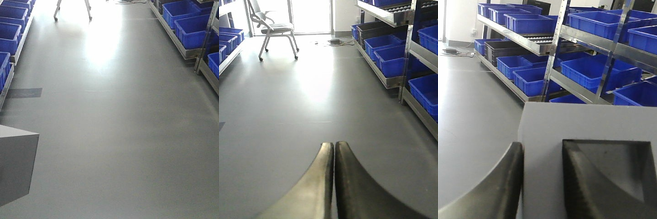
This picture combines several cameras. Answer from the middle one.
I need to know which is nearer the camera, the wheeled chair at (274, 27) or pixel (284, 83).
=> pixel (284, 83)
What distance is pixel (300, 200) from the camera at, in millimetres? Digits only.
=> 68
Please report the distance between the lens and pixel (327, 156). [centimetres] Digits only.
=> 9.9
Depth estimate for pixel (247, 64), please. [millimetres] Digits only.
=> 3208
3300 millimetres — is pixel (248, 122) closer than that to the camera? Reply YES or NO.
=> YES
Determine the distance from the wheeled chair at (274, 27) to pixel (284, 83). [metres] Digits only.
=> 1.127
